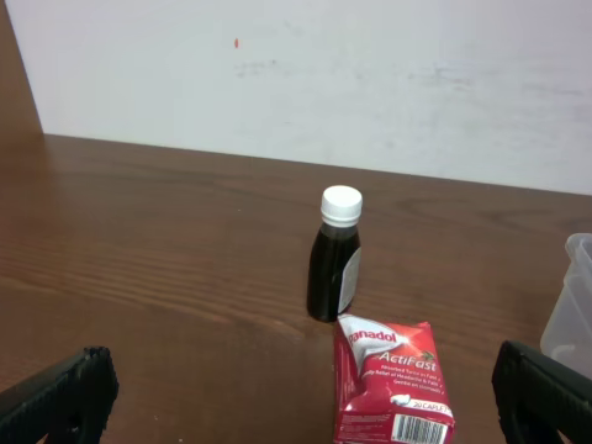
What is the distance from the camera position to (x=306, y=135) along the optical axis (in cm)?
60.9

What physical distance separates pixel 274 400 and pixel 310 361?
1.66 inches

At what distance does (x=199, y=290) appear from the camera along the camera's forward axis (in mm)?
367

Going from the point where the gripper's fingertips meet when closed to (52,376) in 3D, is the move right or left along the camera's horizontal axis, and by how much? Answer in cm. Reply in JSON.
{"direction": "left", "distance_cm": 4.4}

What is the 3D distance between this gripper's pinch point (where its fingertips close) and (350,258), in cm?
22.2

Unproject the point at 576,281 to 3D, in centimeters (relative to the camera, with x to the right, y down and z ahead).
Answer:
(19.2, 4.1, 27.2)

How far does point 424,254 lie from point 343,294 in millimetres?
146

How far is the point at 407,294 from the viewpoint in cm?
37.6

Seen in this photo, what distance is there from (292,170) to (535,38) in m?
0.354

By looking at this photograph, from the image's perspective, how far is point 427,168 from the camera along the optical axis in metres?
0.598

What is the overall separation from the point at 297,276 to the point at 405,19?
1.172 ft

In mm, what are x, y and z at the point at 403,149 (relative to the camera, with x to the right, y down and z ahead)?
(159, -106, 591)

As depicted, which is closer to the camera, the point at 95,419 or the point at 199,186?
the point at 95,419

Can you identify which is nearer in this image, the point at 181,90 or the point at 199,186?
the point at 199,186

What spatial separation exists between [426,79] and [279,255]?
32.0 centimetres

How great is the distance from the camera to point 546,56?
49.6cm

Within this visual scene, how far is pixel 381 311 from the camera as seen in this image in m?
0.355

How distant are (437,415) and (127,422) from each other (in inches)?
7.66

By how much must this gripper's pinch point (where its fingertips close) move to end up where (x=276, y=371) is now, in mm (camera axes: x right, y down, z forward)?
(-13, 77, 200)

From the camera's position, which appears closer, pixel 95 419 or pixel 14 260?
pixel 95 419

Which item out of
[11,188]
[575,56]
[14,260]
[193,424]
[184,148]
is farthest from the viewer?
[184,148]

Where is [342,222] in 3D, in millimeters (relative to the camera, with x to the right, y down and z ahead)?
(34, 1, 296)

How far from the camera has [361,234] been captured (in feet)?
1.506

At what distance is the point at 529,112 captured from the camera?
53.4cm

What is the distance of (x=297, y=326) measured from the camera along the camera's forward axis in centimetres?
33.5

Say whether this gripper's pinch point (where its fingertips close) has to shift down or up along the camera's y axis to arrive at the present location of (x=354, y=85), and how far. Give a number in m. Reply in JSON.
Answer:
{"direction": "up", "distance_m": 0.224}

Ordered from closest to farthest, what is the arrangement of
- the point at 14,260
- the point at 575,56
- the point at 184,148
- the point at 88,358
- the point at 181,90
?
the point at 88,358 → the point at 14,260 → the point at 575,56 → the point at 181,90 → the point at 184,148
